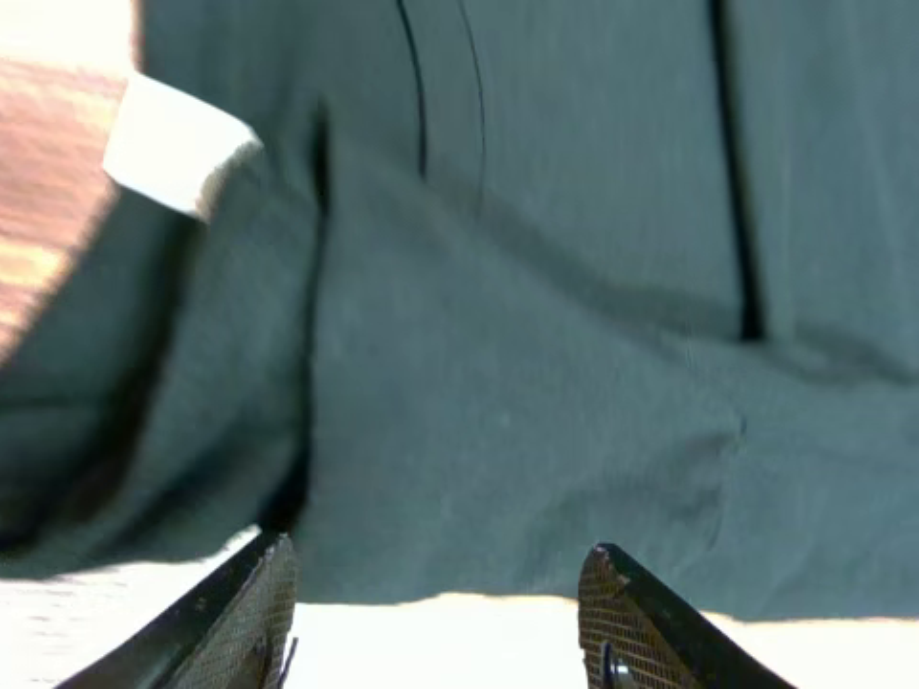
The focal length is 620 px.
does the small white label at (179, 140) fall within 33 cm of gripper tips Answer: yes
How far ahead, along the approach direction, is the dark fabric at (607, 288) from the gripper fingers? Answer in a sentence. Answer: Measured along the approach axis, the fingertips are short of the dark fabric at (607, 288) by 5.7 in.
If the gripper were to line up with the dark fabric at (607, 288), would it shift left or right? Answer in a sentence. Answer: Relative to the end effector, the dark fabric at (607, 288) falls on the right.
